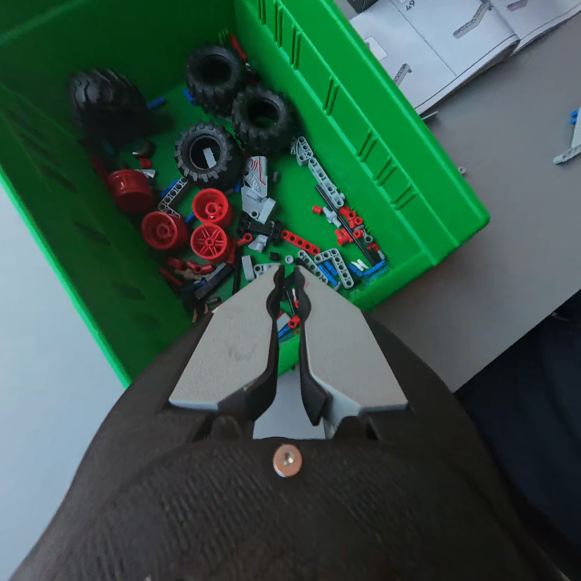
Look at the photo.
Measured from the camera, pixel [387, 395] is 6.6 centimetres away.
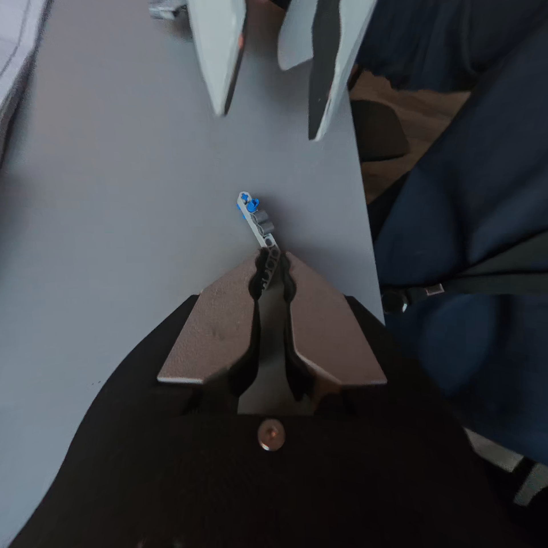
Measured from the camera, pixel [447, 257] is 21.7 centimetres away.
